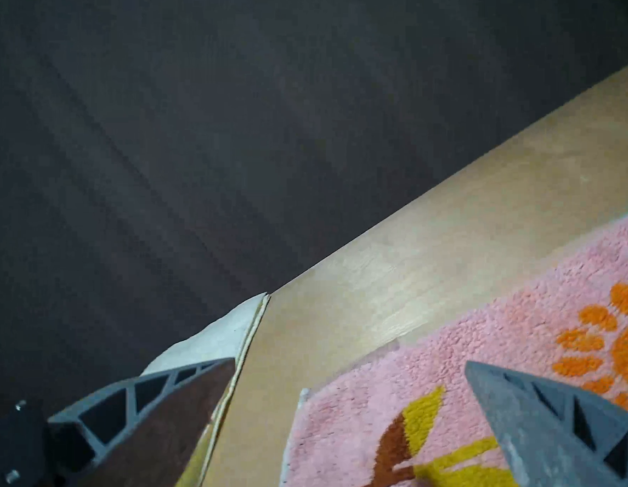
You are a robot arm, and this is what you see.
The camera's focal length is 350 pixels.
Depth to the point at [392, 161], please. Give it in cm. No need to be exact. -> about 94 cm
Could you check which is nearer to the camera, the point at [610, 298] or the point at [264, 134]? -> the point at [610, 298]
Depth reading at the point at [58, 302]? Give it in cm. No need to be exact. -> about 127 cm
